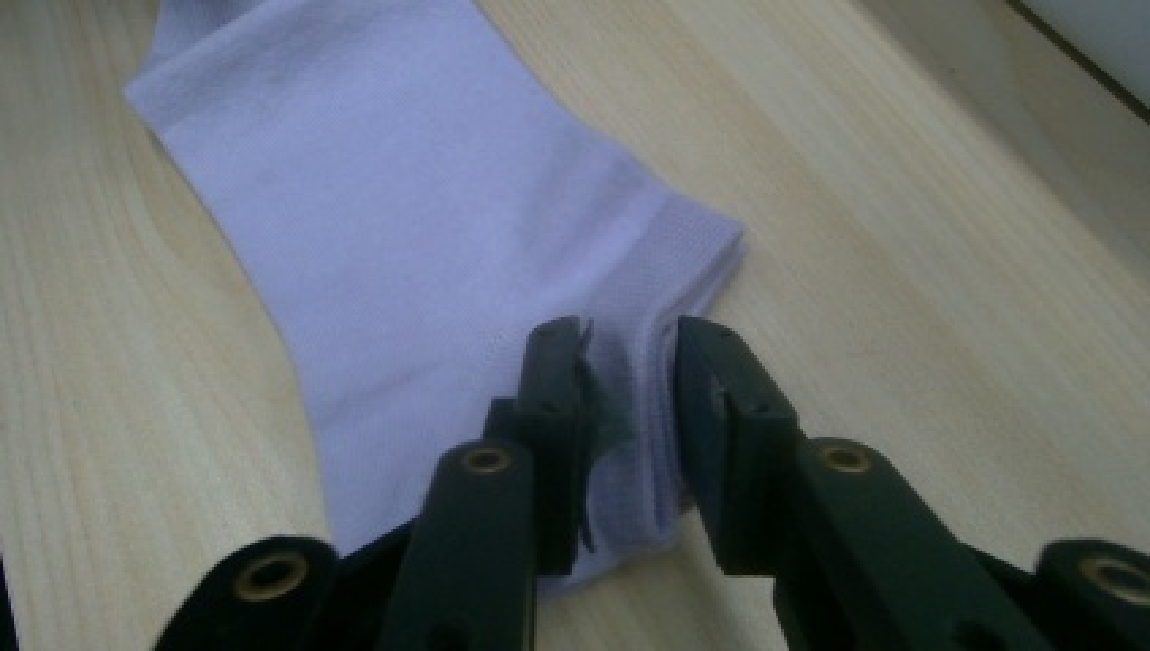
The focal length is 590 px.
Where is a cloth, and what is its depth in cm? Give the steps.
Location: (438, 218)
Opposite edges: (283, 334), (642, 167)
Span in the image = √((642 − 283)² + (334 − 167)²) = 396 px
Actual span ≈ 8.2 cm
Distance from the camera = focal length × actual span ÷ span in the image = 590 × 8.2 ÷ 396 = 12.2 cm
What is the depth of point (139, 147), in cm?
15.2
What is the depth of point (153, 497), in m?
0.122
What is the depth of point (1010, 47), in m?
0.145
